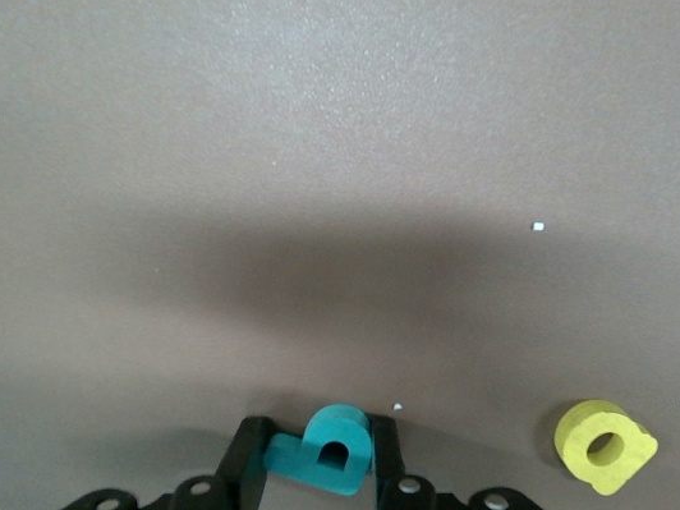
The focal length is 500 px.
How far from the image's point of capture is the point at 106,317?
0.149 meters

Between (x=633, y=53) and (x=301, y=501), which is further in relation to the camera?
(x=301, y=501)

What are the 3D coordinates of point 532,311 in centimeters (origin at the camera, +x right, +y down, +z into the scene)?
(5.7, 1.7, 14.5)

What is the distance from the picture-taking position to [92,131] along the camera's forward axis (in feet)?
0.455

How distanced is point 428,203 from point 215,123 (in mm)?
64

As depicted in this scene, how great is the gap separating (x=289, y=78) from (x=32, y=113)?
2.85 inches

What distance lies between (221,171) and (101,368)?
0.072 metres

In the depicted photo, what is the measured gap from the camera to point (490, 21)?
131 mm

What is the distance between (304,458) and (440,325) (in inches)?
2.25

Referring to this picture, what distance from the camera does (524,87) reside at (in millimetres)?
134

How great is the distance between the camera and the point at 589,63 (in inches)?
5.20

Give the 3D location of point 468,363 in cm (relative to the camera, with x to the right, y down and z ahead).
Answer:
(3.9, 3.3, 14.9)

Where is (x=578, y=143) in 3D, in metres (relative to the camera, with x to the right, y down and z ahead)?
(0.066, -0.031, 0.136)

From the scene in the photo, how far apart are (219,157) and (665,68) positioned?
124 mm

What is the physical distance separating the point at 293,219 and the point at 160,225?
3.8cm

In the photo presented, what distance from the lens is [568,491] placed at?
0.512 feet

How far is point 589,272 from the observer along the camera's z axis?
143 mm

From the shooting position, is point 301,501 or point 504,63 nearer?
point 504,63

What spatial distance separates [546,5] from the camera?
0.426ft

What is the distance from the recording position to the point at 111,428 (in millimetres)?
156
